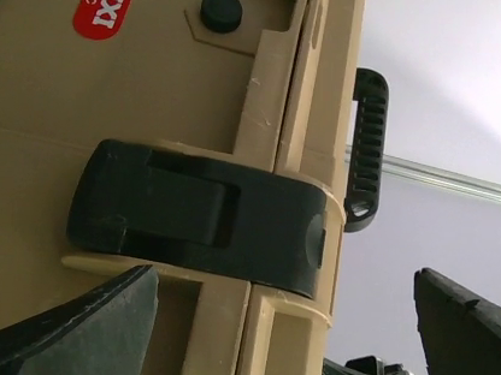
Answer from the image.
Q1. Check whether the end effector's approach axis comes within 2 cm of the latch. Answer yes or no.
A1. No.

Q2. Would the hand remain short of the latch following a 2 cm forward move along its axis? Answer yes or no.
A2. Yes.

